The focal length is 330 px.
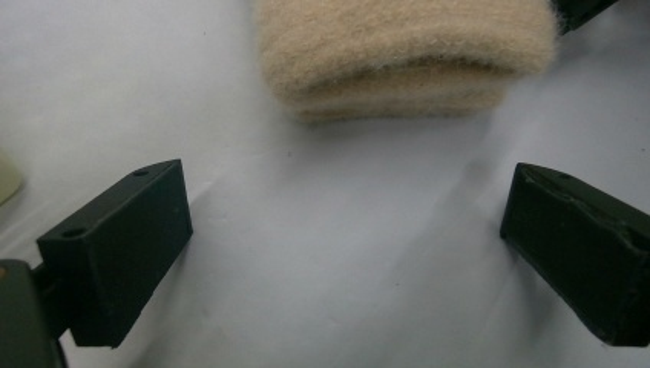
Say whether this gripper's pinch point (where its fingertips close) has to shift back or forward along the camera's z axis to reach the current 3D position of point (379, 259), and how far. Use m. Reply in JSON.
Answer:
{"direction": "back", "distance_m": 0.020}

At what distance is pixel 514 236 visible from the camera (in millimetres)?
89

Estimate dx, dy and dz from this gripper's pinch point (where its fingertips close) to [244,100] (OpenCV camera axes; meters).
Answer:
(-0.038, -0.035, 0.002)

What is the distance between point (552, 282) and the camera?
0.071 meters

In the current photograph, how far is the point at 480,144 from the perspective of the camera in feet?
0.357

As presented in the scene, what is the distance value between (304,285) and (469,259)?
0.153 ft

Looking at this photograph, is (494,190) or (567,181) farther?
(494,190)

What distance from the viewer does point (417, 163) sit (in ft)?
0.346

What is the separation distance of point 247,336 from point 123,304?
33 mm

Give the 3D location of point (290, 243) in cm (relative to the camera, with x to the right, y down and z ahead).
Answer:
(-0.9, 1.7, 9.4)

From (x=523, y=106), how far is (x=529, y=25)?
0.045m

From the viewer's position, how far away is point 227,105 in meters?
0.113

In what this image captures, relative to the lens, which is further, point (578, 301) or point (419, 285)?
point (419, 285)

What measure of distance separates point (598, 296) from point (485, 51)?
54 millimetres

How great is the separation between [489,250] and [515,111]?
0.053m

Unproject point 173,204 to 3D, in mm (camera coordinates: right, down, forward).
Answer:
(-36, 5, 79)

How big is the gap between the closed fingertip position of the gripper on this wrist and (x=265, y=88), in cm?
5.1

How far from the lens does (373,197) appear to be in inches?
3.95

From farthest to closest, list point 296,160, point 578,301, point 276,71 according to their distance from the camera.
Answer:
point 296,160 > point 276,71 > point 578,301

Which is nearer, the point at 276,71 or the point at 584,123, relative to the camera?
the point at 276,71

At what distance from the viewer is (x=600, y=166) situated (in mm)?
106

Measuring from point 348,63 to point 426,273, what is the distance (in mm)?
59

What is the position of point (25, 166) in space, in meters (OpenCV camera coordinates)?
(-0.093, -0.005, 0.102)

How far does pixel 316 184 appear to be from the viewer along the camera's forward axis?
0.102 meters

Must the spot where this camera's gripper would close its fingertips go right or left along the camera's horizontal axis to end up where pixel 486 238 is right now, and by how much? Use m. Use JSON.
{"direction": "right", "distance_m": 0.036}

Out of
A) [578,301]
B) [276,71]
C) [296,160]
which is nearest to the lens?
[578,301]

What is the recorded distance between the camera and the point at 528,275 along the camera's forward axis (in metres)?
0.091
